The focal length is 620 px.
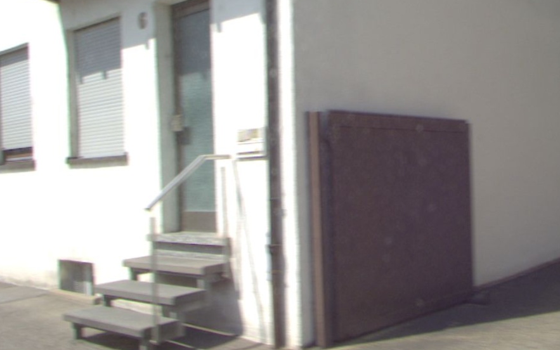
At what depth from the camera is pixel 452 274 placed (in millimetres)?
6160

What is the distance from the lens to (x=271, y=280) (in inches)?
195

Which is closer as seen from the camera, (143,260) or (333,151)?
(333,151)

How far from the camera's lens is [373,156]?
5.41 meters

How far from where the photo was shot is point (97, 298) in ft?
22.8

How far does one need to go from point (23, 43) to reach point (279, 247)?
16.0 ft

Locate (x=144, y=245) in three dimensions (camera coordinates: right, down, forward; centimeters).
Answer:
(-131, 67, 640)

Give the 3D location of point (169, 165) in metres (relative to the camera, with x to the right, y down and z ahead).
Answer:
(-1.04, -0.08, 6.21)

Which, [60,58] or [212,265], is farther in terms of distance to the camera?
[60,58]

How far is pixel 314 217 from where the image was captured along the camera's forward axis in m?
4.96

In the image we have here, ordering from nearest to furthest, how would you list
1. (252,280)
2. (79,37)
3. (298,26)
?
(298,26)
(252,280)
(79,37)

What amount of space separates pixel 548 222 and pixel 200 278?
18.5 feet

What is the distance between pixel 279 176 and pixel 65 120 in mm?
3491

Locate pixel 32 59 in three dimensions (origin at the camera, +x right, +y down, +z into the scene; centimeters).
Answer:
(-290, -132, 793)

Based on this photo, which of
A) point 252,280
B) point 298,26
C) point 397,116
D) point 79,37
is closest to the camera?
point 298,26

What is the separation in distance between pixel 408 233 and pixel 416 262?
285 millimetres

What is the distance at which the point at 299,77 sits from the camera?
16.2 ft

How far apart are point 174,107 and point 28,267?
330cm

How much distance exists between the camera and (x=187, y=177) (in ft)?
16.7

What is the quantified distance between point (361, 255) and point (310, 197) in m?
0.72

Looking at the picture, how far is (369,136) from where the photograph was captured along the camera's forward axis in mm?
5364

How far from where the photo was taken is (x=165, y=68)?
6.24 m

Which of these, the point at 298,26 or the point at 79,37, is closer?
the point at 298,26
